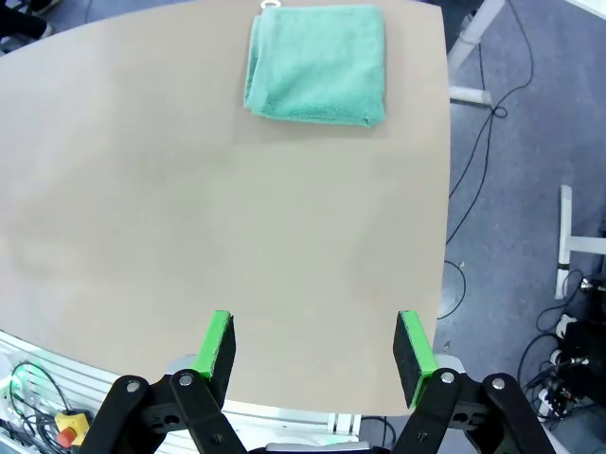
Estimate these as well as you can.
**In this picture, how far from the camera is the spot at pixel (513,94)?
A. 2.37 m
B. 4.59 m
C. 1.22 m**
C

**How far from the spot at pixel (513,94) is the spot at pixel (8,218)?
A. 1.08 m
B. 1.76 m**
B

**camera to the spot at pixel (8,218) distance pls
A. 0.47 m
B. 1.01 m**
A

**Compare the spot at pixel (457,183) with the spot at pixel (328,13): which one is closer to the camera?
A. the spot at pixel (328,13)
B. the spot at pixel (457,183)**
A

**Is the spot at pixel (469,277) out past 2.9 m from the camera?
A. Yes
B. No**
B

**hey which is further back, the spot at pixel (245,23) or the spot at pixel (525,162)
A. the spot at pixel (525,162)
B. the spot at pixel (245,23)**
A

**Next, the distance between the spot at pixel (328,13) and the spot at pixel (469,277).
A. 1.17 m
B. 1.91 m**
A

